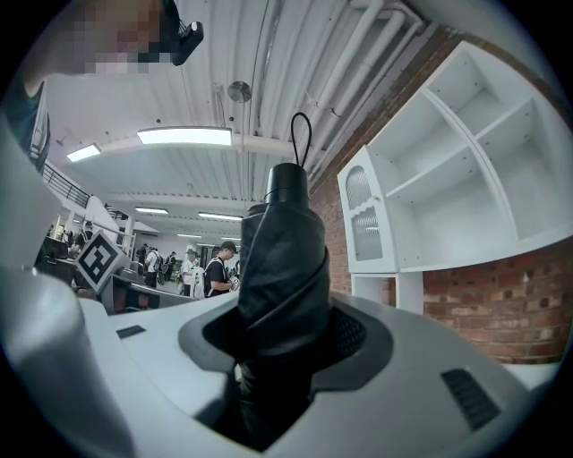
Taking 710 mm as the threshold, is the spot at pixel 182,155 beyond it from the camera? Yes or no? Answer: yes
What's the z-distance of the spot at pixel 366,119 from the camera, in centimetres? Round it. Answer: It's 90 cm away.
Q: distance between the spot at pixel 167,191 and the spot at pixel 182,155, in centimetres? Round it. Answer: Looks like 160 cm.
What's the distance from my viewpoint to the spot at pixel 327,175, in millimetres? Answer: It's about 1596 mm away.
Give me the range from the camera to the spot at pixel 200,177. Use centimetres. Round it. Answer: It's 228 cm away.
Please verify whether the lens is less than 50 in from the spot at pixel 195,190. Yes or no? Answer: no
